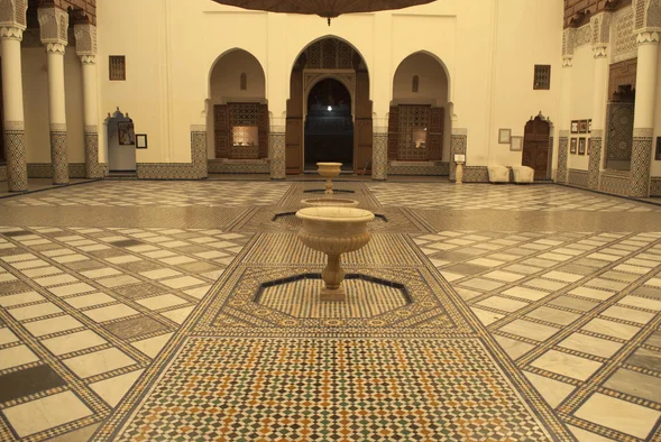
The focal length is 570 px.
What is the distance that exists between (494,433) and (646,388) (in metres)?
0.81

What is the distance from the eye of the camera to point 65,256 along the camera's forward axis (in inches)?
177

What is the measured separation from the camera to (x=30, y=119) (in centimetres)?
1189

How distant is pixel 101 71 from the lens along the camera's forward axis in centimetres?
1162

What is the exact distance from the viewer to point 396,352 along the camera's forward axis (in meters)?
2.56

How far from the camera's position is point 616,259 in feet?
15.1

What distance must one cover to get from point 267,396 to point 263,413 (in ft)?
0.44

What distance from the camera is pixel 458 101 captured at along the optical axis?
38.8 ft

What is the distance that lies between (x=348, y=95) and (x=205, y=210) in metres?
11.9

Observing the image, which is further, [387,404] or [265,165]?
[265,165]

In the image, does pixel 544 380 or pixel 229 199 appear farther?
pixel 229 199

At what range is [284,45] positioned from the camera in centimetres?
1165

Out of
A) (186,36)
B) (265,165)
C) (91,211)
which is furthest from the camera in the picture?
(265,165)

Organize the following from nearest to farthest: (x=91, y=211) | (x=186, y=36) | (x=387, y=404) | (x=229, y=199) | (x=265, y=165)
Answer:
(x=387, y=404)
(x=91, y=211)
(x=229, y=199)
(x=186, y=36)
(x=265, y=165)

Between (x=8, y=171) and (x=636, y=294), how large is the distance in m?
8.78

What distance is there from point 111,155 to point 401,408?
13.0 meters

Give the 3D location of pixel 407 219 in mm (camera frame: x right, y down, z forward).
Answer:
(901, -20, 6585)

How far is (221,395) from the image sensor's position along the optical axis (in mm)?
2111

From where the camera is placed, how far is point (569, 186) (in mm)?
11160

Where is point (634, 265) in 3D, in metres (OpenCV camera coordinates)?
(2.37, 0.34, 4.40)

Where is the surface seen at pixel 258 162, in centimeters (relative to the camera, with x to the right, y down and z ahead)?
(-173, -142, 1364)

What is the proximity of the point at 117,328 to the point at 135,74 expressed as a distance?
32.5ft
